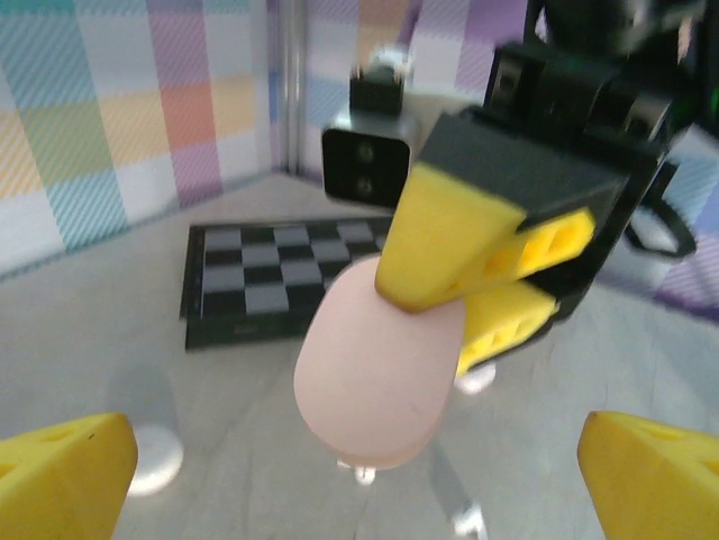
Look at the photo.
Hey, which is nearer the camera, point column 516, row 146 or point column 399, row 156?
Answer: In this photo, of point column 516, row 146 and point column 399, row 156, the one closer to the camera is point column 516, row 146.
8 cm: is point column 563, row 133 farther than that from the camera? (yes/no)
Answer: yes
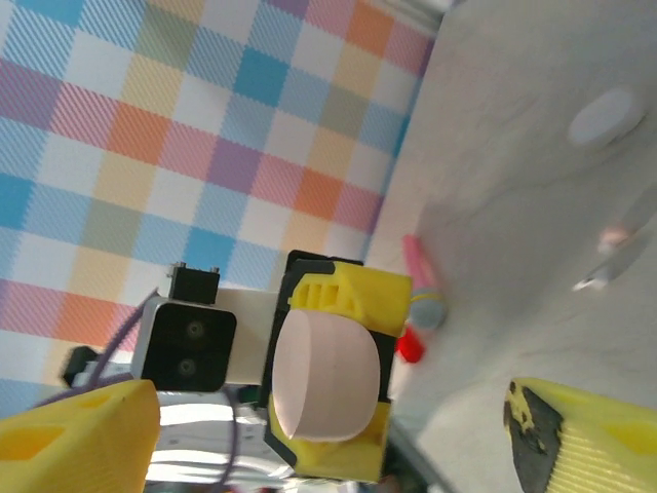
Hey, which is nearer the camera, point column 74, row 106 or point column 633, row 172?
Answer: In this photo, of point column 74, row 106 and point column 633, row 172, the one closer to the camera is point column 633, row 172.
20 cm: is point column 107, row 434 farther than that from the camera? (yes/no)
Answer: no
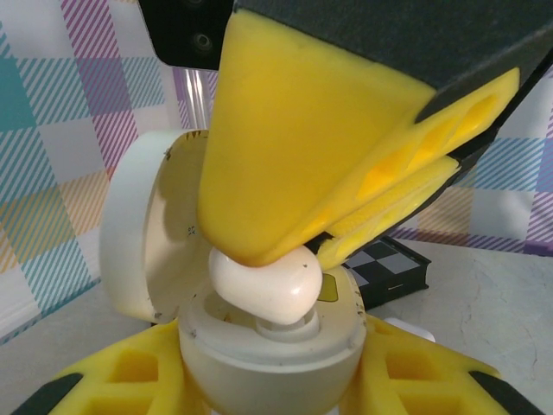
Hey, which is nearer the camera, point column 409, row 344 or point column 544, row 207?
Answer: In this photo, of point column 409, row 344 and point column 544, row 207, the one closer to the camera is point column 409, row 344.
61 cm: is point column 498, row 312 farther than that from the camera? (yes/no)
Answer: no
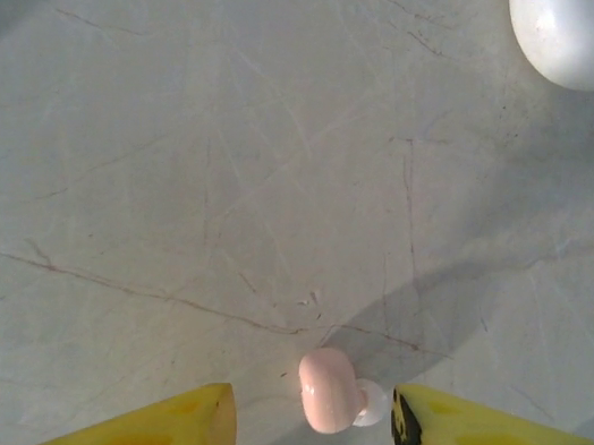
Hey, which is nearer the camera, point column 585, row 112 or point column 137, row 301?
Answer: In this photo, of point column 585, row 112 and point column 137, row 301, the one closer to the camera is point column 137, row 301.
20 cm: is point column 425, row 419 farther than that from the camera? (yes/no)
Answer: no
